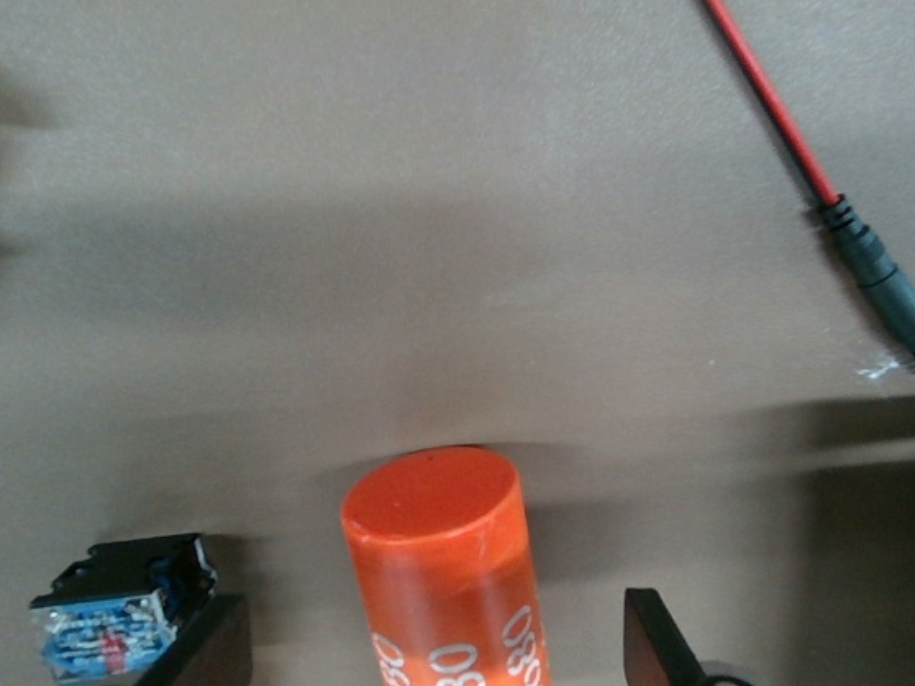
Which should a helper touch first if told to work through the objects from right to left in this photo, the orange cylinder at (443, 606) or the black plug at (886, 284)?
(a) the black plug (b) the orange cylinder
a
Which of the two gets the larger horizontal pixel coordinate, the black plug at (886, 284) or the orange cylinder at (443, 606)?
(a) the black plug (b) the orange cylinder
a
